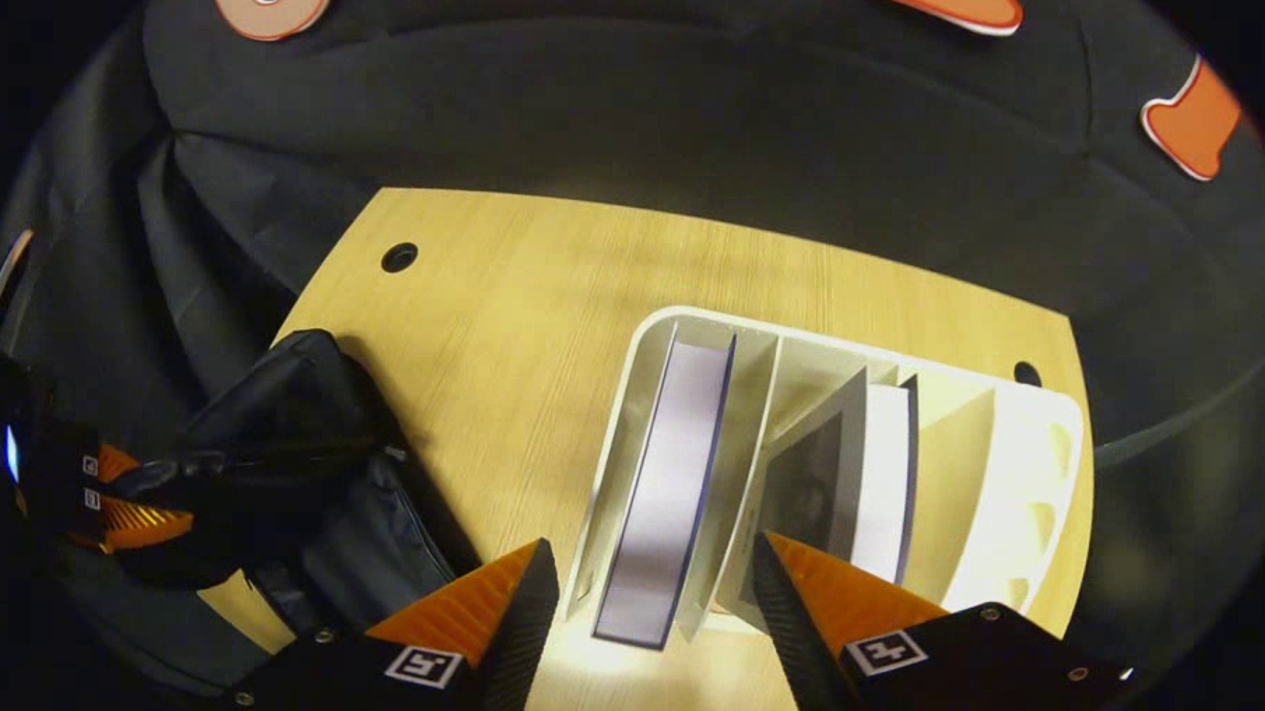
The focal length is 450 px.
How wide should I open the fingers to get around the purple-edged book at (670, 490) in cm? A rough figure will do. approximately 3 cm
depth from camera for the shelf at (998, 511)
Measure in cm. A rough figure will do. approximately 22 cm
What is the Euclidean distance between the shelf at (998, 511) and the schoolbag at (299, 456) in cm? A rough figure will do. approximately 59 cm
